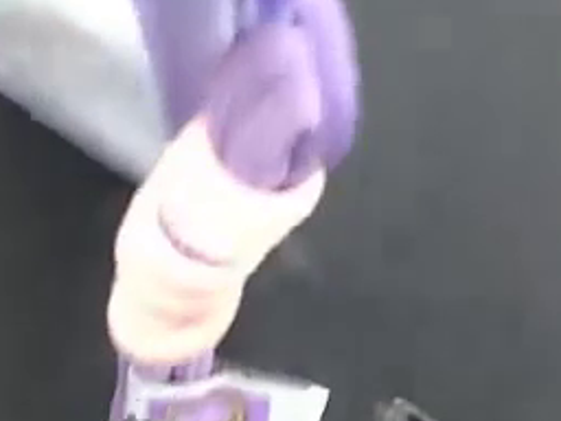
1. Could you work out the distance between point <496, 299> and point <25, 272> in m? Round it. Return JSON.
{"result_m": 0.13}
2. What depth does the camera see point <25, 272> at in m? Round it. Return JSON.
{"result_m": 0.24}
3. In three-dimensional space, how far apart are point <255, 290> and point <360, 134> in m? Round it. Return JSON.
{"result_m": 0.06}
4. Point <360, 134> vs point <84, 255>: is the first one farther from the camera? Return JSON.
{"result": true}
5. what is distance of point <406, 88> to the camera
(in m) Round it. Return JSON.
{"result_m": 0.30}
